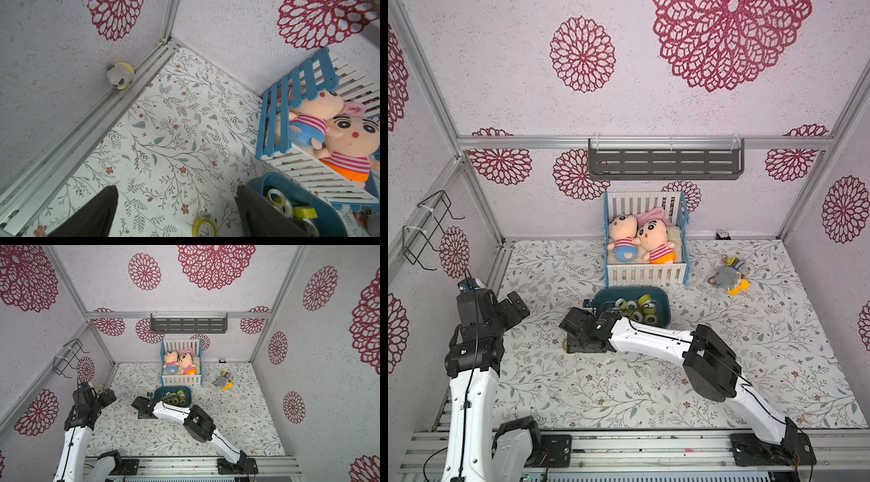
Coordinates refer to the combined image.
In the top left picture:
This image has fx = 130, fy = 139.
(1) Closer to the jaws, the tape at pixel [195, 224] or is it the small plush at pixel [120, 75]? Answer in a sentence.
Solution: That's the tape.
